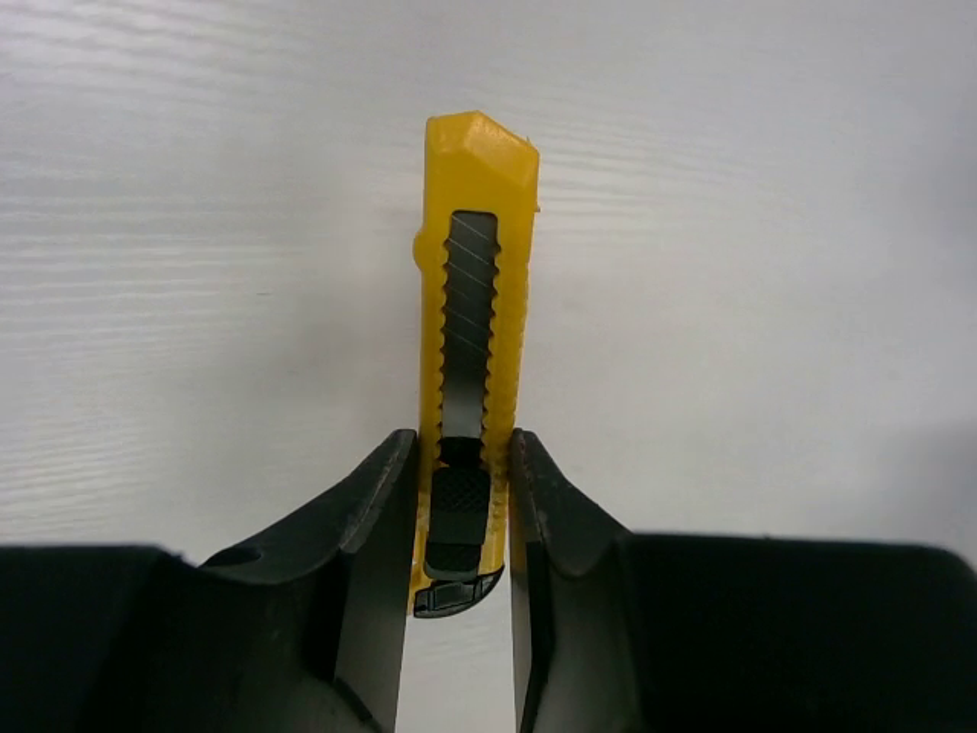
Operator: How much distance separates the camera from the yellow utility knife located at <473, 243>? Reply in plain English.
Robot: The camera is separated from the yellow utility knife located at <473, 243> by 11.8 centimetres.
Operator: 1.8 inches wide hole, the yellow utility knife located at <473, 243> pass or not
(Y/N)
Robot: Y
